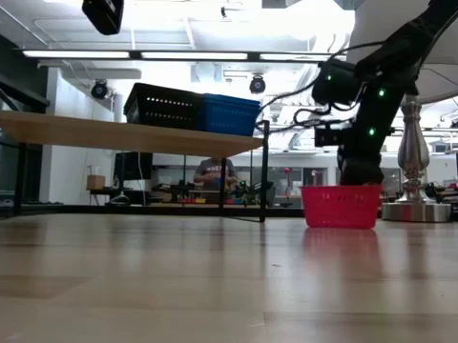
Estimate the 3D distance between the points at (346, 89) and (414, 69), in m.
0.10
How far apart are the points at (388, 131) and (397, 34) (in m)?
0.14
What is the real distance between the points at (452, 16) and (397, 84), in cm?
12.5
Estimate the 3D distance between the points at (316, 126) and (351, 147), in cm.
7.0
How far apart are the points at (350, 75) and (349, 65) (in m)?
0.03
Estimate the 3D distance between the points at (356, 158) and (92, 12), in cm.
38.9
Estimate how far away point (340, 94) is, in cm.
49.4
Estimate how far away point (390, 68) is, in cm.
46.4
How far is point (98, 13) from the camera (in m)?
0.34
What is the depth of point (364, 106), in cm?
48.3
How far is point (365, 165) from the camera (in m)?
0.45
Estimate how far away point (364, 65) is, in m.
0.47
